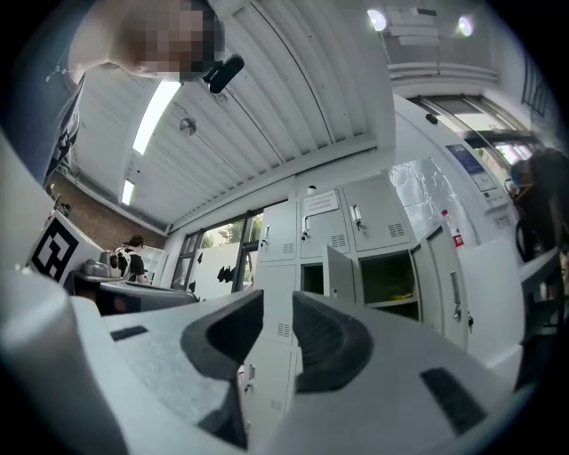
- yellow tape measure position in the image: No yellow tape measure in this image.
- open door (x, y): (342, 275)
- measured depth of pixel (184, 185): 223.2 cm.
- pixel (345, 164) depth from viewpoint: 142.4 cm.
